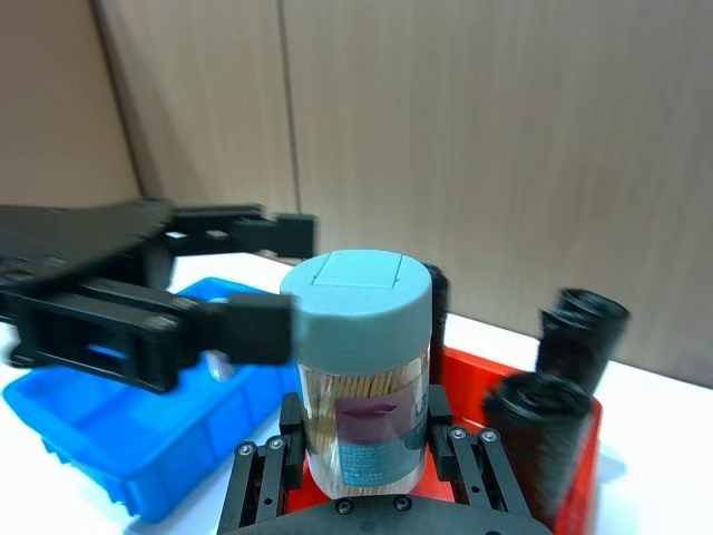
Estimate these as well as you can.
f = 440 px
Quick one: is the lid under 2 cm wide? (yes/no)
no
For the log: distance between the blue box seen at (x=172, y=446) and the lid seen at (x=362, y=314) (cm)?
27.7 cm
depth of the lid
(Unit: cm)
11.2 cm
